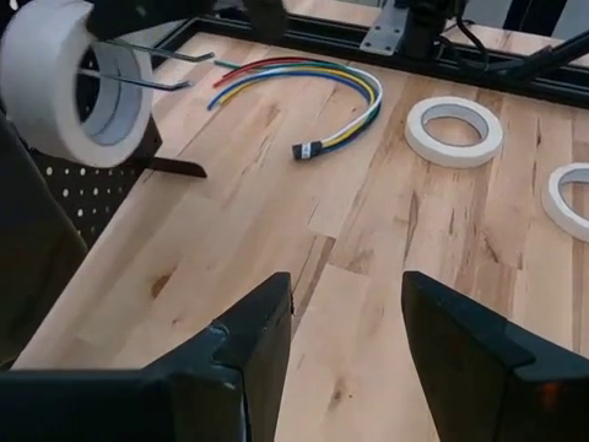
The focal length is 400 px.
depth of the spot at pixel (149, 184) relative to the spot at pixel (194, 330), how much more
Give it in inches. 4.5 in.
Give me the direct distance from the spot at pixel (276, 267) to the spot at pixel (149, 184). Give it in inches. 7.4 in.
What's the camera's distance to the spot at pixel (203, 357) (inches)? 2.5 in.
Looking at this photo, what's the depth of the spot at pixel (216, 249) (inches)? 15.7 in.
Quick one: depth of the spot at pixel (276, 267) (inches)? 15.1 in.
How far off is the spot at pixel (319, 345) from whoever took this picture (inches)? 13.1 in.
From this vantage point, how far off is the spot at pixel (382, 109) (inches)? 20.8 in.
